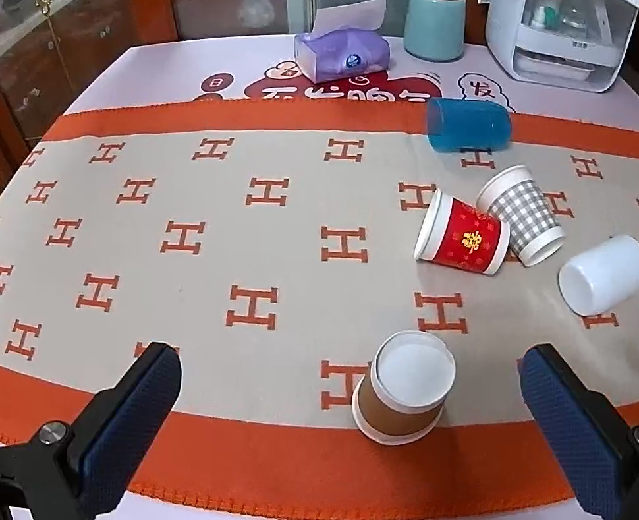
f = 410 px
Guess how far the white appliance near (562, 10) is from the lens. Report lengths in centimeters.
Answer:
49.5 cm.
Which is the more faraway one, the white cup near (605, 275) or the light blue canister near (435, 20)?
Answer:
The light blue canister.
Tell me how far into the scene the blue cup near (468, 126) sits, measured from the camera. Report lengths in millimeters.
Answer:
455 mm.
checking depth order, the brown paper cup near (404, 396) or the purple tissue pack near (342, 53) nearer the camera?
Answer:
The brown paper cup.
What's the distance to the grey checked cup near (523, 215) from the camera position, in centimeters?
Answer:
35.3 cm.
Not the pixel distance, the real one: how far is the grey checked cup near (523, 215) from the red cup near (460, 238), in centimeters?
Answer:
7.6 cm.
